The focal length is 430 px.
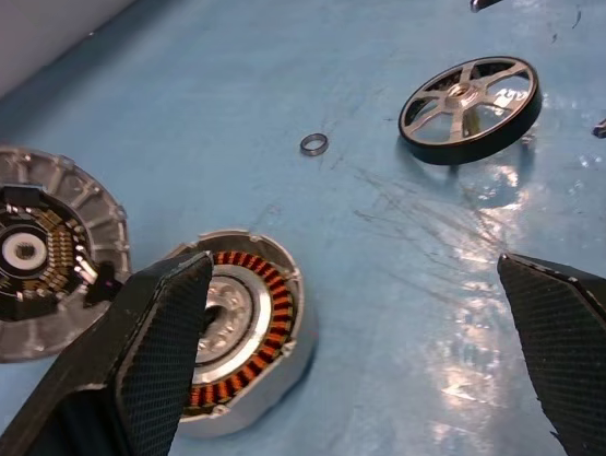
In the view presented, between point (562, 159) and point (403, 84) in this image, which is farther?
point (403, 84)

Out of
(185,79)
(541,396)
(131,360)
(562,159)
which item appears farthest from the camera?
(185,79)

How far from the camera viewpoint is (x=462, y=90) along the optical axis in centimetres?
25.7

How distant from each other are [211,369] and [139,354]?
124 mm

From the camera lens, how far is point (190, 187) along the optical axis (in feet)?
1.010

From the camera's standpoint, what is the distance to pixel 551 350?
3.27 inches

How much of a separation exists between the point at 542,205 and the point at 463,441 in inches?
5.13

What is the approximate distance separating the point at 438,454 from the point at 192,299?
12.4cm

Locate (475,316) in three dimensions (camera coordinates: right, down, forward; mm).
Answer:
(79, 41, 195)

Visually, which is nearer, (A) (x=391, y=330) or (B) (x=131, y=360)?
(B) (x=131, y=360)

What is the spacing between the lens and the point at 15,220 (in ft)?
0.633

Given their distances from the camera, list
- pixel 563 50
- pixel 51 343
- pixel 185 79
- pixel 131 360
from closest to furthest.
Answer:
pixel 131 360
pixel 51 343
pixel 563 50
pixel 185 79

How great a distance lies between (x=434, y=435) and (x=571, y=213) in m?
0.133

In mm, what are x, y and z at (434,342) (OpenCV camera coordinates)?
(59, 52, 192)

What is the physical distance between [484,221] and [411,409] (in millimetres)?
108

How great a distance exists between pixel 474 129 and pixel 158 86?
30.5 cm

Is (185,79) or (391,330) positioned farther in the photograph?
(185,79)

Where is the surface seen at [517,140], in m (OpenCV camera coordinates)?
(0.118, -0.048, 0.232)

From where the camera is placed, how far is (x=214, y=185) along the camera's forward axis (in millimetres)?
304

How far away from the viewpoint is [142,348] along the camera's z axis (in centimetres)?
7.0

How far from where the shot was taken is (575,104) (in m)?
0.264

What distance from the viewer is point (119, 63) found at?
476 mm

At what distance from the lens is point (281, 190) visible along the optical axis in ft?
0.935
